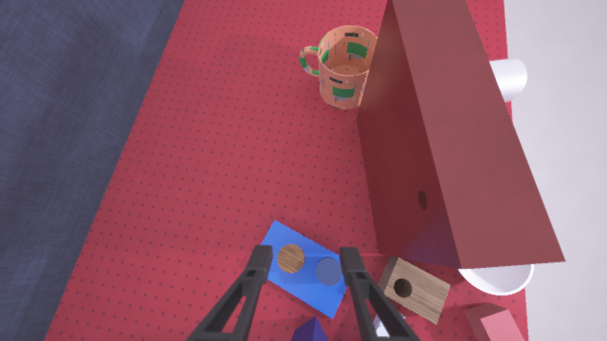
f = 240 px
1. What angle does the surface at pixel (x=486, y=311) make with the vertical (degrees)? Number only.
1
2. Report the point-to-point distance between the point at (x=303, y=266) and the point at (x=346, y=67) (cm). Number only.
32.0
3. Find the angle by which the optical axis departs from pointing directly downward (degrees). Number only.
18
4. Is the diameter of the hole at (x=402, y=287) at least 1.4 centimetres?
yes
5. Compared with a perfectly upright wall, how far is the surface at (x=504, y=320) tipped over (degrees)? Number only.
90
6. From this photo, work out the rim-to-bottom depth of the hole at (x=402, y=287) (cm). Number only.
3.1
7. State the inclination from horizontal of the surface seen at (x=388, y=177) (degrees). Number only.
90
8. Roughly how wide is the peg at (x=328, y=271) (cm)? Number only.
3.2
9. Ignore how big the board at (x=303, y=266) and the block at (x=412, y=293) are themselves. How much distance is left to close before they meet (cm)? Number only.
3.4
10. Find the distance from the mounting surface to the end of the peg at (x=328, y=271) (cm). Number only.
2.5
